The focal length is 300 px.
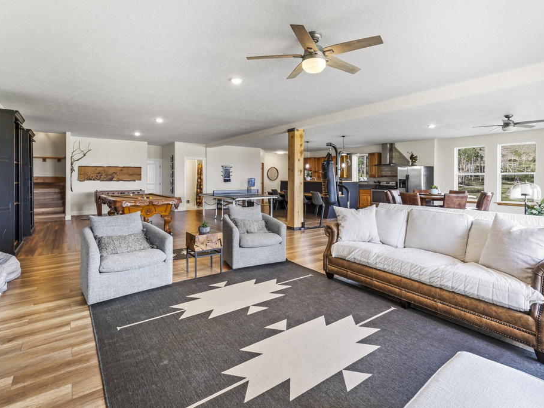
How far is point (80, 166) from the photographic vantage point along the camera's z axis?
9778mm

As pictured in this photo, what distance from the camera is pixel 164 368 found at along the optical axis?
1989 millimetres

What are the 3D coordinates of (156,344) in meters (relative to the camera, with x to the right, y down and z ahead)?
(-0.85, 1.04, 2.28)

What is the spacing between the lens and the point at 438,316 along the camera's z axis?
267 centimetres

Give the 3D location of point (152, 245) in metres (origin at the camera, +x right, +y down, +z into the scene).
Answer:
(-1.36, 0.47, 3.54)

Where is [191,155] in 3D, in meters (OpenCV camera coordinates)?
(-2.89, -1.76, 11.16)

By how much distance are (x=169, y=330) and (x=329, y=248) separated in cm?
199

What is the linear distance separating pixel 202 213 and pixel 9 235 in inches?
240

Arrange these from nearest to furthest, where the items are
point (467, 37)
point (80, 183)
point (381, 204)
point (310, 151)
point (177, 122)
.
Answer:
point (467, 37), point (381, 204), point (177, 122), point (80, 183), point (310, 151)

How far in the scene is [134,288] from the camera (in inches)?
125

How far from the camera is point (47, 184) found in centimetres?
955

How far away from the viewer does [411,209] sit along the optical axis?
139 inches

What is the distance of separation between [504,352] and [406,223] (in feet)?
5.27

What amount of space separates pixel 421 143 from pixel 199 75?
8126mm

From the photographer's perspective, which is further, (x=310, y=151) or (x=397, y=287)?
(x=310, y=151)

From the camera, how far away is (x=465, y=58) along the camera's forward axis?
3.27 metres

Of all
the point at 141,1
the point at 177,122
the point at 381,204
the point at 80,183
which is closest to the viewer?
the point at 141,1

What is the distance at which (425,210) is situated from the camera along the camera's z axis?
11.0 ft

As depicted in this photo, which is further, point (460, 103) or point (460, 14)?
point (460, 103)

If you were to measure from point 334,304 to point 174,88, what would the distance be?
372 centimetres

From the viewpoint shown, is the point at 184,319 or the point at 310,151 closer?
the point at 184,319

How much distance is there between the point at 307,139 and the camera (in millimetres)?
9550

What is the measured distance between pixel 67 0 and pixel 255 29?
56.7 inches
